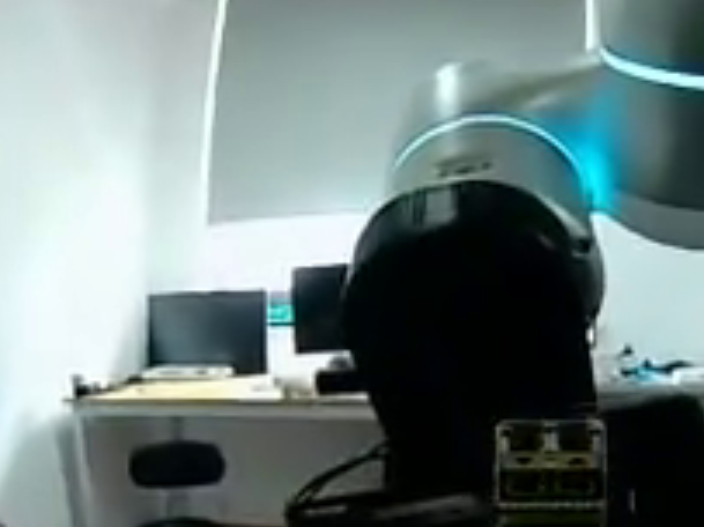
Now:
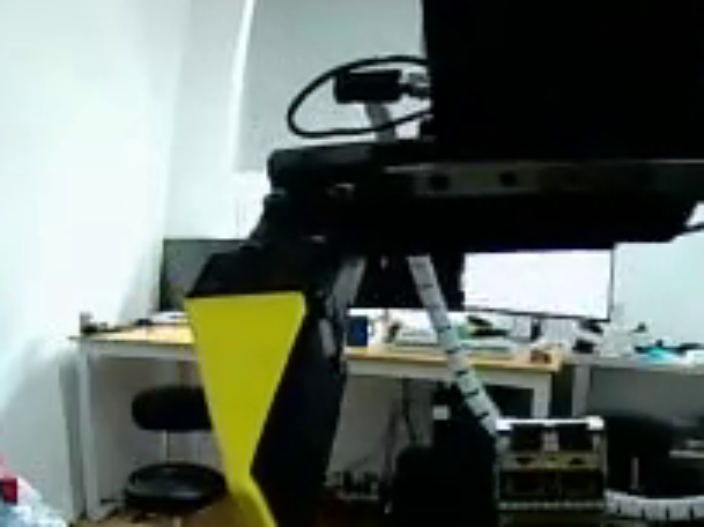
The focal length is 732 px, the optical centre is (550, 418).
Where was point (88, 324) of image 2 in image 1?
[80, 385]
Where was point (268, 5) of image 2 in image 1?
[233, 57]
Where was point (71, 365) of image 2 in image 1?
[66, 427]
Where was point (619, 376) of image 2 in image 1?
[610, 400]
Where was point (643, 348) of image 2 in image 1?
[630, 371]
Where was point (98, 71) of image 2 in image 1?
[72, 133]
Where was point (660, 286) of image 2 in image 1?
[644, 298]
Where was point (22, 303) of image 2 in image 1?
[13, 369]
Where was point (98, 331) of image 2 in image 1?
[91, 391]
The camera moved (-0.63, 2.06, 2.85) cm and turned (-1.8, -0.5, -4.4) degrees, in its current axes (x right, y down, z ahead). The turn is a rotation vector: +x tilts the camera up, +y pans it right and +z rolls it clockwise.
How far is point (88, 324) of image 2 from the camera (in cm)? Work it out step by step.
Match in image 1: (80, 385)
Lens distortion: too large to triangulate
Depth by eye ≈ 238.9 cm
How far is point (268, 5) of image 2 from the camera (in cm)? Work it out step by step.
Match in image 1: (233, 57)
Lens distortion: too large to triangulate
Depth by eye ≈ 271.4 cm
